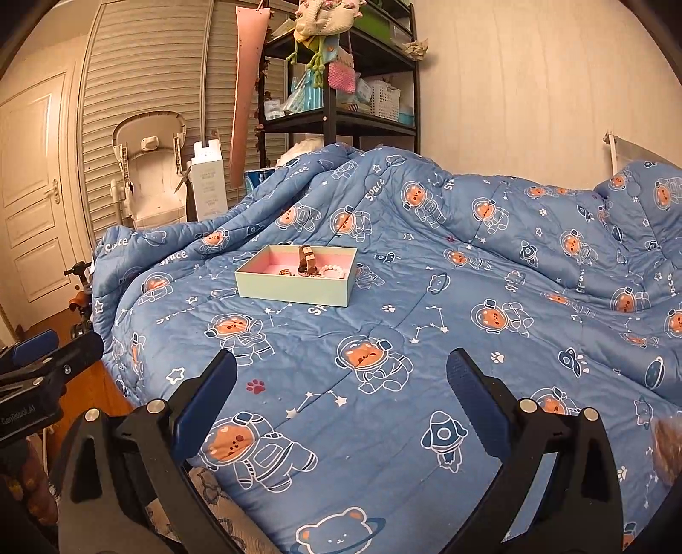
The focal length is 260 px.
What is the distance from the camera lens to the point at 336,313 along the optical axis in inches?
16.05

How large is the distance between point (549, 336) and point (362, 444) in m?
0.329

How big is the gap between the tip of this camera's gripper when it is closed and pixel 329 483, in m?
0.140

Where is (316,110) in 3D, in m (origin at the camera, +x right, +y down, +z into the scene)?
(-0.095, -0.643, 0.876)

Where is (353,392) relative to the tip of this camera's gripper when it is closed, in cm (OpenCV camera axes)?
(1.3, 9.1, 13.6)

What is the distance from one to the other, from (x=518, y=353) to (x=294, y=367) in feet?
0.996

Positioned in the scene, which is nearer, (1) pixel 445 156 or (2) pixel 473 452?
(2) pixel 473 452

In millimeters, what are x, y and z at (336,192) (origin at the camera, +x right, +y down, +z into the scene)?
(-10, -206, 632)

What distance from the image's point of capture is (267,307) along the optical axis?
16.62 inches

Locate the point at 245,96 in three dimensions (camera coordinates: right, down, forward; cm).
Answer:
(-40.9, -77.1, 88.3)

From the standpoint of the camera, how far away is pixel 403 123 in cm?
126.0

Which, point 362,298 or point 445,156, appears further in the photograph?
point 445,156

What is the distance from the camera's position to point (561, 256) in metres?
0.457

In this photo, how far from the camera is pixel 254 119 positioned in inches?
43.79

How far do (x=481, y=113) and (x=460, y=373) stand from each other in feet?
5.064

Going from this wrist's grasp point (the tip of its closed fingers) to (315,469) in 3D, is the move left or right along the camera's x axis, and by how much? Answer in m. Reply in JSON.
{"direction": "left", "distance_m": 0.022}

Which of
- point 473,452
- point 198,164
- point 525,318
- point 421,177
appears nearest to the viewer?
point 473,452

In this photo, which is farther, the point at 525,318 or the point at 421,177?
the point at 421,177

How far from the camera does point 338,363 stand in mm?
308

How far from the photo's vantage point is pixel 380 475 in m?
0.171

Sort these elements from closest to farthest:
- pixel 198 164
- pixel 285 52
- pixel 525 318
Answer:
pixel 525 318 → pixel 198 164 → pixel 285 52

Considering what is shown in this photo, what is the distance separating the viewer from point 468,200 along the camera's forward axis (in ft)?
1.963

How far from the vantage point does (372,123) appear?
41.13 inches

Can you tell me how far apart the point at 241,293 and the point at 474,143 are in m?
1.417

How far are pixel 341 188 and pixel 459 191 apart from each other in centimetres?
31.3

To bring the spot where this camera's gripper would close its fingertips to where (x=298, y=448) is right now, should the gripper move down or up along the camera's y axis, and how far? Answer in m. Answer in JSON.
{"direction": "down", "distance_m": 0.119}

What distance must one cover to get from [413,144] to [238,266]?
1.346 metres
